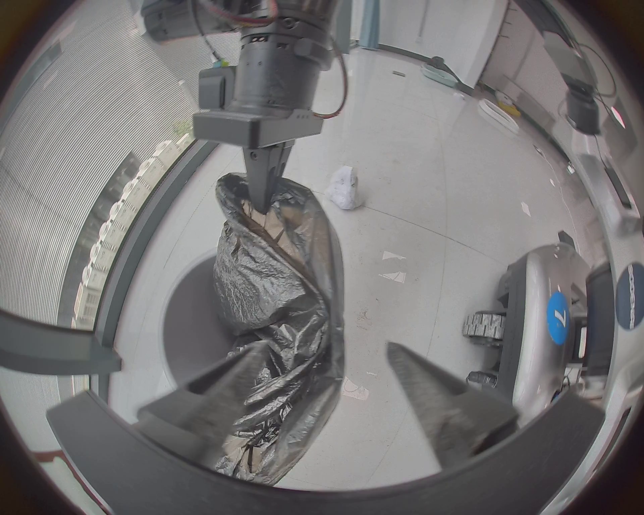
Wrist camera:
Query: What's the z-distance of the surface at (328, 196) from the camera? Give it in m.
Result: 0.490
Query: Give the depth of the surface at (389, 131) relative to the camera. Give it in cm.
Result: 62.6
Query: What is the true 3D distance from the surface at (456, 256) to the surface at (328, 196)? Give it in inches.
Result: 16.8
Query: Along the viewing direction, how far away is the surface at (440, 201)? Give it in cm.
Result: 50.7
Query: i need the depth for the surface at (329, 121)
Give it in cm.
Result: 64.6
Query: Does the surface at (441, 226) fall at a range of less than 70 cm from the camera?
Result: Yes.
